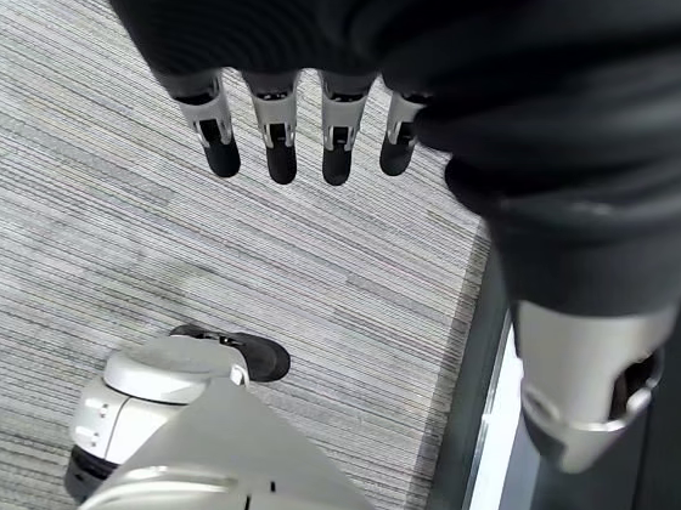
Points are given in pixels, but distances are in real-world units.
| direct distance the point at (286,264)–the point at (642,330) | 606 mm. |
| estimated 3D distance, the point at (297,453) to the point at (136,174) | 577 mm. |
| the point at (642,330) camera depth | 66 mm. |
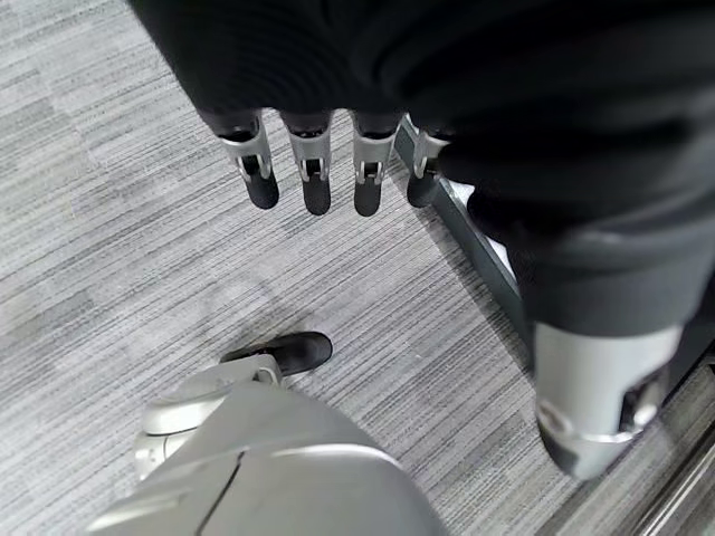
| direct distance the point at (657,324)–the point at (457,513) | 729 mm. |
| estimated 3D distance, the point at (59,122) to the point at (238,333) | 458 mm. |
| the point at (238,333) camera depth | 603 mm. |
